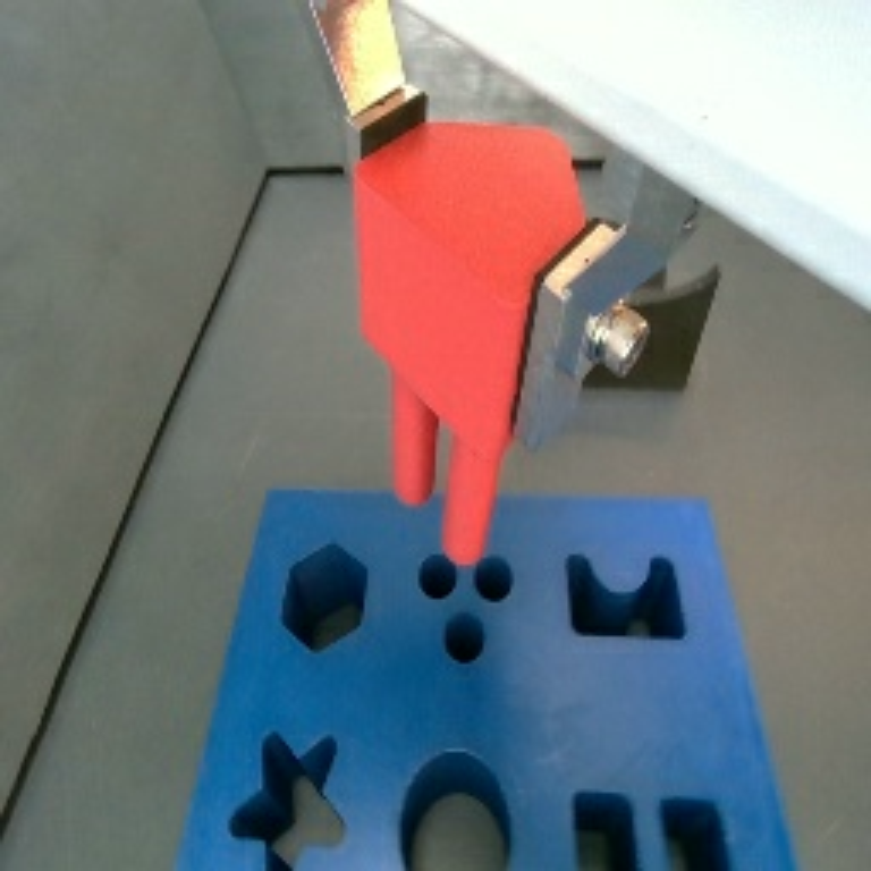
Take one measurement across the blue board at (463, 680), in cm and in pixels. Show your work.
Real size: about 22.8 cm
Opposite edges: (222, 680), (746, 680)
Apparent size = 746 - 222 = 524 px
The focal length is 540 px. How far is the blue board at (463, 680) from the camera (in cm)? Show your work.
Distance = focal length * real size / apparent size = 540 * 22.8 / 524 = 23.5 cm
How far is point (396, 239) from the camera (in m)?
0.129
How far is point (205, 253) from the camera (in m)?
0.456
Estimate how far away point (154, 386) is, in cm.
38.6
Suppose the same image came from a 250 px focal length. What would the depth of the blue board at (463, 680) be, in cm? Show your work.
Distance = focal length * real size / apparent size = 250 * 22.8 / 524 = 10.9 cm
